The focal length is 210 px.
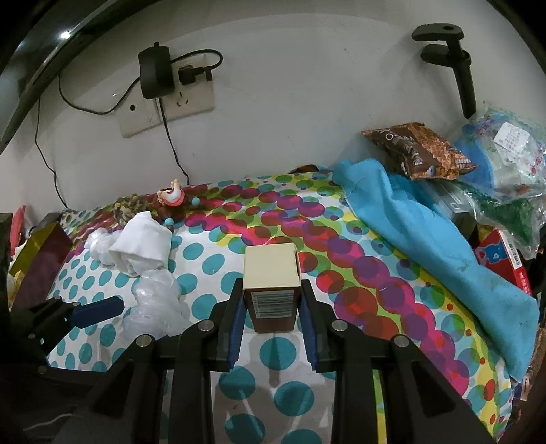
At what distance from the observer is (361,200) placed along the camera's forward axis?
8.45 inches

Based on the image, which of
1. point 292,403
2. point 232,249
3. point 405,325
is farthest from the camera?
point 232,249

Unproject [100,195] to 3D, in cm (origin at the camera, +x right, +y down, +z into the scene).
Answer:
(-31.1, -6.5, 28.5)

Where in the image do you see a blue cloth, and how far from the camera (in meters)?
[427,239], 0.140 meters

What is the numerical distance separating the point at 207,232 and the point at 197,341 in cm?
17.3

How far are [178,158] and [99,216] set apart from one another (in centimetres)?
20.6

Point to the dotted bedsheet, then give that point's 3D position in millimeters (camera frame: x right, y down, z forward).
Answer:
(280, 352), at (5, 80, 125)

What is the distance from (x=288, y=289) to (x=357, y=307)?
0.265 feet

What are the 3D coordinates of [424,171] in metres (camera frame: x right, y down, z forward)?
(0.154, -0.061, 0.170)

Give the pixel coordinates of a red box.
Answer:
(505, 260)

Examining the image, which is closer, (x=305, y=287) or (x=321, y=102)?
(x=305, y=287)

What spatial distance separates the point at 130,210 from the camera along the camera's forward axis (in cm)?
20.1

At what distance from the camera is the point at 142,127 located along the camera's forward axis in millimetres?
234

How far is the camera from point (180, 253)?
20.8 centimetres

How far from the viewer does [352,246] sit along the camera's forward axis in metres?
0.189

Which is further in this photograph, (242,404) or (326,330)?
(242,404)

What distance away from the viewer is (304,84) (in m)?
0.236

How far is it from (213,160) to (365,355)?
302 millimetres

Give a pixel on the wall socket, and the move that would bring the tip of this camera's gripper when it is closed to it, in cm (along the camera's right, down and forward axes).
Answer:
(177,99), offset (-12.7, -21.2, 9.2)

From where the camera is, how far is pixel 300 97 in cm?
24.8

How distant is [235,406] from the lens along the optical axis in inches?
3.85

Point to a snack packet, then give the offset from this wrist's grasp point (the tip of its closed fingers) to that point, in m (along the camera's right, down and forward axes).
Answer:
(420, 150), offset (0.165, -0.128, 0.055)
